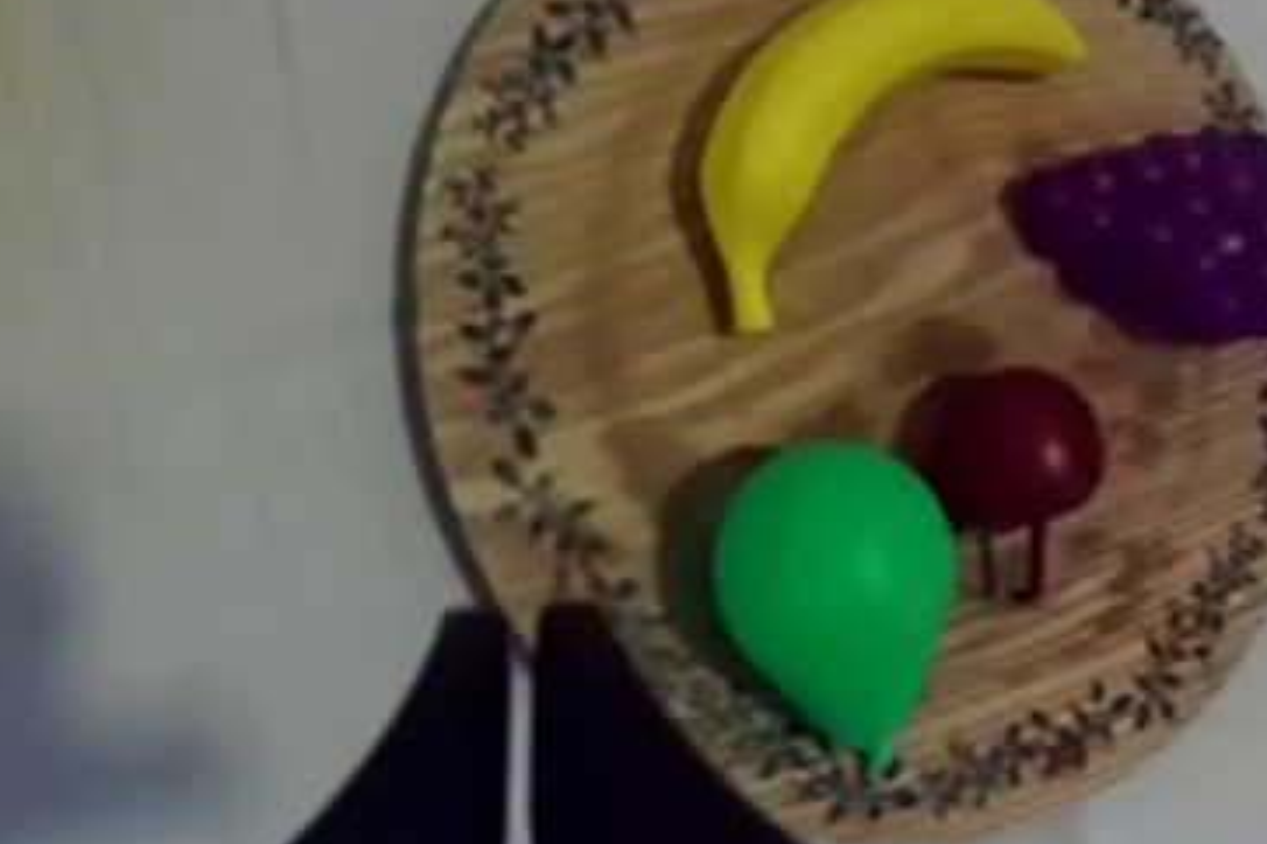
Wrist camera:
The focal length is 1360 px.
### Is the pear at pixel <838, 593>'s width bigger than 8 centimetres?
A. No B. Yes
A

